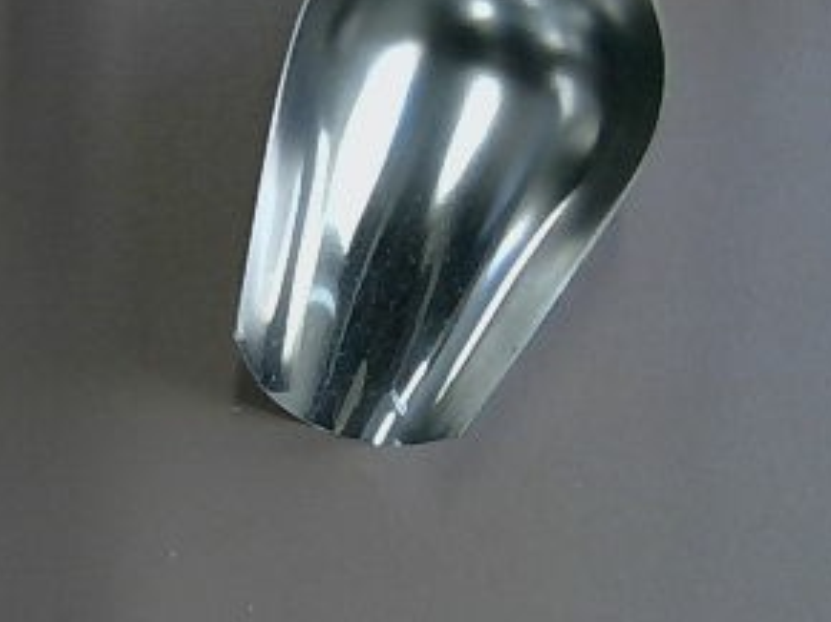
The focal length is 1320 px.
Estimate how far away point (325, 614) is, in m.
0.374
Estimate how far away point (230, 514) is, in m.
0.375
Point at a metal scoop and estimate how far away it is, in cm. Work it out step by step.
Location: (454, 190)
Endpoints: (293, 33), (655, 124)
Apparent size = sqrt((655 - 293)**2 + (124 - 33)**2) = 373 px
True size ~ 9.6 cm
Depth = focal length * true size / apparent size = 1320 * 9.6 / 373 = 34.0 cm
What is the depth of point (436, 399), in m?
0.355
